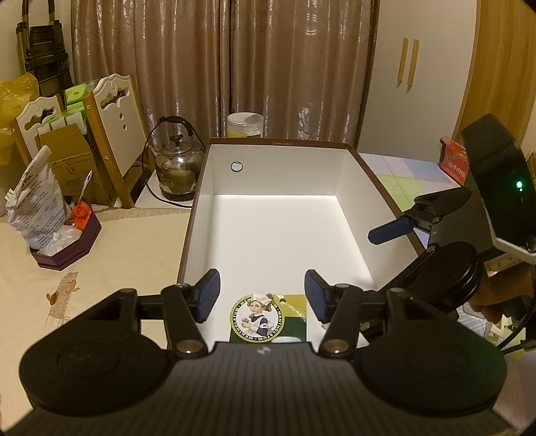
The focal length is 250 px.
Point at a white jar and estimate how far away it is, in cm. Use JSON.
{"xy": [245, 126], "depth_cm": 51.3}
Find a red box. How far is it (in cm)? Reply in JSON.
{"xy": [456, 161], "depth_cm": 55.4}
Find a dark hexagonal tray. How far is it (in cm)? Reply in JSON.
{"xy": [67, 245], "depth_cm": 60.9}
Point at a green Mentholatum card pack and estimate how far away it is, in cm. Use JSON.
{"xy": [260, 319], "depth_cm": 28.3}
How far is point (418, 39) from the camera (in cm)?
70.8
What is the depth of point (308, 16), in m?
1.048
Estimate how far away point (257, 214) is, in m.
0.432
